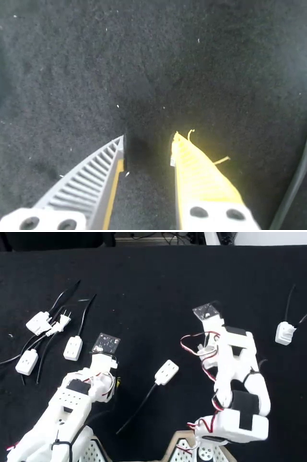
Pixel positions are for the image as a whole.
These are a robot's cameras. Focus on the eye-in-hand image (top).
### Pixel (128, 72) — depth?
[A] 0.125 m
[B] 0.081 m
[A]

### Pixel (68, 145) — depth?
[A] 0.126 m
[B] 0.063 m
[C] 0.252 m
[A]

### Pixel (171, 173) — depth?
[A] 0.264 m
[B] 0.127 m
[B]

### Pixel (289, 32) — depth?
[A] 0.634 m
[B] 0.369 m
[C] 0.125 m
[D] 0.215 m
[C]

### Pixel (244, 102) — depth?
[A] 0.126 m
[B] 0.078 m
[A]

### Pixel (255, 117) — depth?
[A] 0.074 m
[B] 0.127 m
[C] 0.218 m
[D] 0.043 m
[B]

